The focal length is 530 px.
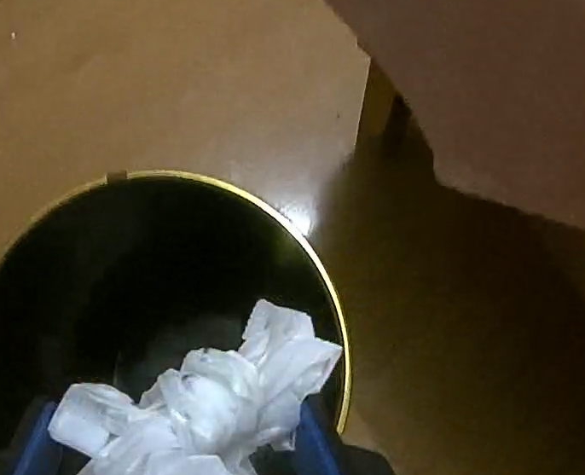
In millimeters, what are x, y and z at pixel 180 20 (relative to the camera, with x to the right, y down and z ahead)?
(-142, -302, 671)

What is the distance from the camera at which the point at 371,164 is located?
1.995ft

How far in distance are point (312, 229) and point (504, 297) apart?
234 mm

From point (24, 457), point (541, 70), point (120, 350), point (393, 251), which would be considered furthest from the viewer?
point (393, 251)

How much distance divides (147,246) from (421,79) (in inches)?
9.68

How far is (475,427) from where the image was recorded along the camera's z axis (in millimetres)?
521

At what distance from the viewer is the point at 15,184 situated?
0.594 metres

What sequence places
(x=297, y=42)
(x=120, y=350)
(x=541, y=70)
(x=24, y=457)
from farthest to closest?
(x=297, y=42) > (x=120, y=350) > (x=541, y=70) > (x=24, y=457)

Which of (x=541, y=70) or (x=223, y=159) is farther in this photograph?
(x=223, y=159)

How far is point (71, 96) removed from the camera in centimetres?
63.2

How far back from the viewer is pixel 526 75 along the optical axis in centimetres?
21.1

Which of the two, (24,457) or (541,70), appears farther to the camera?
(541,70)

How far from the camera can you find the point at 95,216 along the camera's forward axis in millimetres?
348

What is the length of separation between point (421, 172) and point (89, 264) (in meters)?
0.394

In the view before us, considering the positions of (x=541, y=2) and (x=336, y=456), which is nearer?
(x=336, y=456)

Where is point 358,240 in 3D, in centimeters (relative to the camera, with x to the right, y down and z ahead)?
(7.4, 0.3, 58.0)

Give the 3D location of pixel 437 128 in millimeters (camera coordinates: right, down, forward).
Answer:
(88, -64, 298)

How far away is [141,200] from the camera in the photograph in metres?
0.348

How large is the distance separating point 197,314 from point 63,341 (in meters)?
0.130

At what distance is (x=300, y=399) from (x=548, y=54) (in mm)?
173

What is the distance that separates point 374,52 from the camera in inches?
11.17

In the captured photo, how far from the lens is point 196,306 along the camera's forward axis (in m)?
0.478

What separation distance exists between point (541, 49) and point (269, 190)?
42.6 cm
